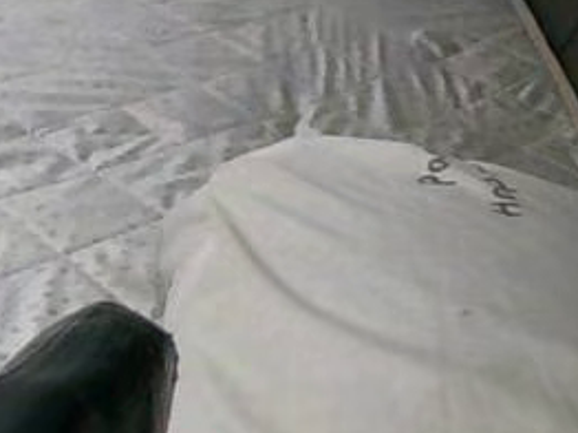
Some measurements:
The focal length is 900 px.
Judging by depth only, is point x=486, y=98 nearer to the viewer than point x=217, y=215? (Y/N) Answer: N
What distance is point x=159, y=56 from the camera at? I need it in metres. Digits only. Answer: 1.051
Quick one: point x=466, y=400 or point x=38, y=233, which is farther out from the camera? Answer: point x=38, y=233
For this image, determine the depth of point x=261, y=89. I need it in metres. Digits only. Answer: 1.011
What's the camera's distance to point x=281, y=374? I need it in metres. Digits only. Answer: 0.421
